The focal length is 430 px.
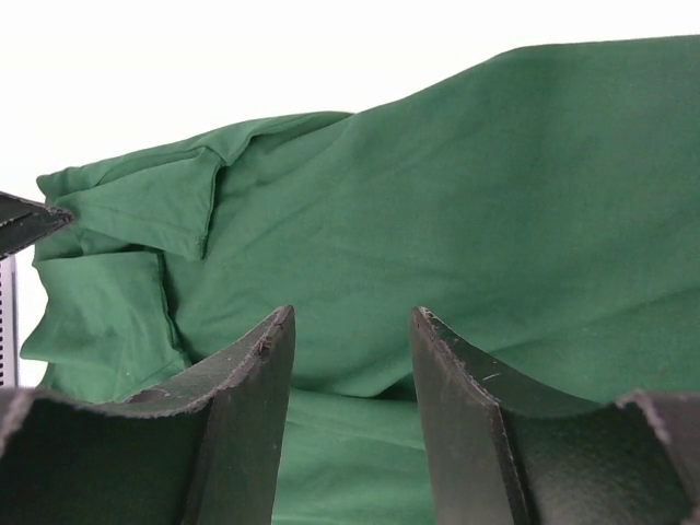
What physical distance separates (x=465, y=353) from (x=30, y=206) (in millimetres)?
407

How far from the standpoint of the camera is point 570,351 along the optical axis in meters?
0.217

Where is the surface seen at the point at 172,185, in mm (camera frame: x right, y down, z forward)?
(-143, -63, 333)

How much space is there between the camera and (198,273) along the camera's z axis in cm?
33.8

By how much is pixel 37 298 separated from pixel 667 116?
574mm

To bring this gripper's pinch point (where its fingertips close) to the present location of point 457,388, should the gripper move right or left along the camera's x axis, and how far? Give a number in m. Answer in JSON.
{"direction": "right", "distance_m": 0.021}

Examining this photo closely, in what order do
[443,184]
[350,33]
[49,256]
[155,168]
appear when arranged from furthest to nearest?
[49,256] → [155,168] → [350,33] → [443,184]

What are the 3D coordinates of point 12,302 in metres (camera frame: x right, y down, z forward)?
(-0.395, 0.043, 0.487)

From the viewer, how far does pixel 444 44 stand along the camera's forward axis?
239mm

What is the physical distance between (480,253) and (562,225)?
43 millimetres

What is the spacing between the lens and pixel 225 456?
7.2 centimetres

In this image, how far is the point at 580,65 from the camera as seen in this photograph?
204 mm

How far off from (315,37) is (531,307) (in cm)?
21.5

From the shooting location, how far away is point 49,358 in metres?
0.407

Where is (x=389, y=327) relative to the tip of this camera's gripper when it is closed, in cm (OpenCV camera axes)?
(2.3, 2.1, 11.3)

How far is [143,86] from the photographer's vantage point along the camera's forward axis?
1.186 ft

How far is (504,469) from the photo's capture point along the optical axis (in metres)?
0.057

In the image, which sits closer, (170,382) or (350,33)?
(170,382)

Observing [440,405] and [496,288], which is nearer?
[440,405]

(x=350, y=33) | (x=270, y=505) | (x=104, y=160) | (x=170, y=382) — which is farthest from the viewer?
(x=104, y=160)

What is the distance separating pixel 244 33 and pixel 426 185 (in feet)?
0.595

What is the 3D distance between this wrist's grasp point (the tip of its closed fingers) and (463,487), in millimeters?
78

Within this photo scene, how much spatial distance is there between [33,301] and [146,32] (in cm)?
32.2

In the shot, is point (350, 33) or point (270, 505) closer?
point (270, 505)

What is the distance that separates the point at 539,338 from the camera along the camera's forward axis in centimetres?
22.3

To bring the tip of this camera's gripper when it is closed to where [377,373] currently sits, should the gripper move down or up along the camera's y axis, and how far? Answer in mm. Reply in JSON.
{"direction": "down", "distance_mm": 49}

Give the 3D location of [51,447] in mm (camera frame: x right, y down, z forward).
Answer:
(-26, 16, 37)
